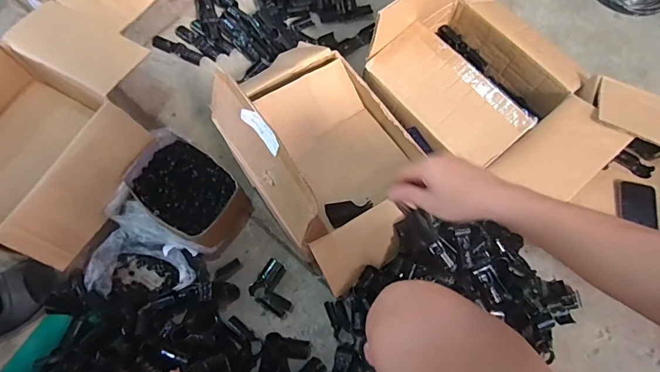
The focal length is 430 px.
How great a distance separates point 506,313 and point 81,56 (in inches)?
36.88

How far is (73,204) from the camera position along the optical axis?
80.1cm

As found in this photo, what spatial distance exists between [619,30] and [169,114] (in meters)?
1.11

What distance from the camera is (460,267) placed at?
752 millimetres

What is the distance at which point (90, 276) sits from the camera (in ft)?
2.61

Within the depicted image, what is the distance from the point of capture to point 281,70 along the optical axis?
0.86 m

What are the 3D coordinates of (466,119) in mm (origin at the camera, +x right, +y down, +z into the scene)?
(249, -121, 774)

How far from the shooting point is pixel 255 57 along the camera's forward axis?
987 millimetres

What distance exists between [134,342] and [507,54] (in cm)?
90.4

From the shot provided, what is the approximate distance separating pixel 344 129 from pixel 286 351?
1.416 feet

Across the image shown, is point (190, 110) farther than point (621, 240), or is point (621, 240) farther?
point (190, 110)

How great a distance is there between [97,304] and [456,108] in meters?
0.75

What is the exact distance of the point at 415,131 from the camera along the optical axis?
0.83 metres

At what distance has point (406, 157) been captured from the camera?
2.727 ft

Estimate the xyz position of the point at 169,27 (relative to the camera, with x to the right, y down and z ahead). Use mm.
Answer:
(-386, -380, 1026)

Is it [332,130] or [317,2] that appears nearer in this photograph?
[332,130]

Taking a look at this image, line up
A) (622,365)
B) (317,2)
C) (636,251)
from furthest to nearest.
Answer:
(317,2) > (622,365) > (636,251)

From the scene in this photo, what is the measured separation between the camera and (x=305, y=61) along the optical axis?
85.2 centimetres

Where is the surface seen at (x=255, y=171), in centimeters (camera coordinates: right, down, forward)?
(-13.0, -2.5, 74.3)

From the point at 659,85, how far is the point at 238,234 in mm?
1027

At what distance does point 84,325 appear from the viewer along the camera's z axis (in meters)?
0.76

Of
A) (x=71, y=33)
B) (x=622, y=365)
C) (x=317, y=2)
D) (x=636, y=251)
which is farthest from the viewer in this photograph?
(x=317, y=2)

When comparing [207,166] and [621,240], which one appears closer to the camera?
[621,240]
